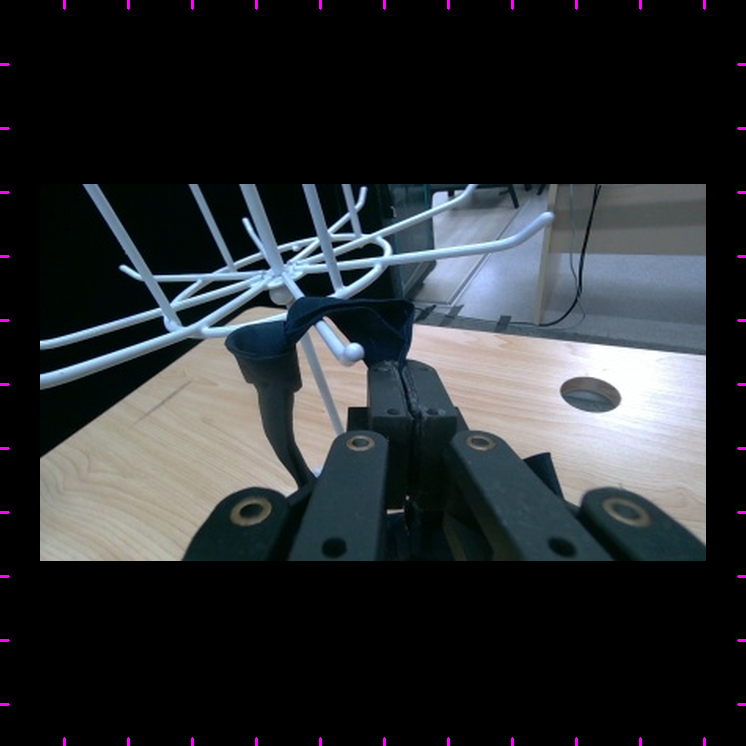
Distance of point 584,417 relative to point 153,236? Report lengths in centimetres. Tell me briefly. Straight-line distance, point 153,236 to point 584,417: 94.3 cm.
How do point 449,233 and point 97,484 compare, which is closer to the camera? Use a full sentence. Depth-wise, of point 449,233 and point 97,484, the nearer is point 97,484.
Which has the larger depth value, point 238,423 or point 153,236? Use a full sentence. Of point 238,423 and point 153,236, the one with the larger depth is point 153,236.
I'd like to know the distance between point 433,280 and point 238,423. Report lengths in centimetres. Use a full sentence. The real-world distance between point 433,280 and point 238,423 is approximately 186.1 cm.
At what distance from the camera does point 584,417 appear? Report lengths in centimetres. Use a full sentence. Point 584,417 lies at roughly 30.5 cm from the camera.
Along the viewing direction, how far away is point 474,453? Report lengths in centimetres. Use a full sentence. In this image, the depth of point 474,453 is roughly 6.8 cm.
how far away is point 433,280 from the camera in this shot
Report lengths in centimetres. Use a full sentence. Point 433,280 lies at roughly 206.6 cm from the camera.
